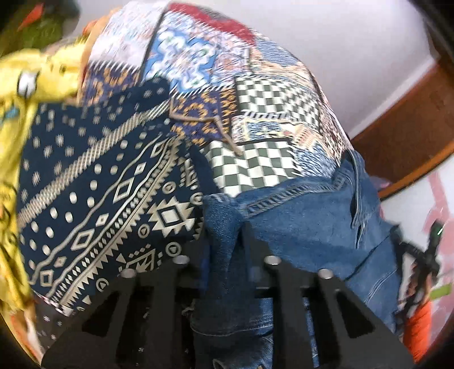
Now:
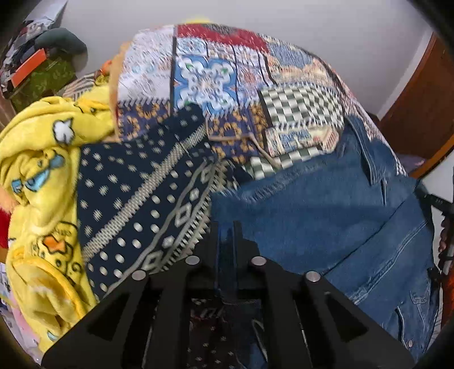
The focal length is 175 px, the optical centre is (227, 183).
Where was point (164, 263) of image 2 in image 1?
[94, 244]
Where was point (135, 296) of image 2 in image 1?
on the gripper
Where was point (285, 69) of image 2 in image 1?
[267, 64]
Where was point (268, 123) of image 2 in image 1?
[237, 110]
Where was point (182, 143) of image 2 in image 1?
[140, 114]
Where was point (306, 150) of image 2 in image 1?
[274, 142]
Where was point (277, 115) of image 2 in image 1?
[249, 104]
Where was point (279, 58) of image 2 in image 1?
[264, 53]
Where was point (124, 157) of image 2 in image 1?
[77, 119]
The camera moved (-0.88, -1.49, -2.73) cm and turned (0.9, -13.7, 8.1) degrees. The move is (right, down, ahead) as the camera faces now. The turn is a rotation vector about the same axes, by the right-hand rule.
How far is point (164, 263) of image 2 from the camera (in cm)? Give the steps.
In image 1: (94, 244)
Lens distortion: too large to triangulate
Estimated depth ≈ 15.0 cm
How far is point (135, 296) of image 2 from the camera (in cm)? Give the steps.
In image 1: it moves with the camera, so can't triangulate
Estimated depth ≈ 4.9 cm
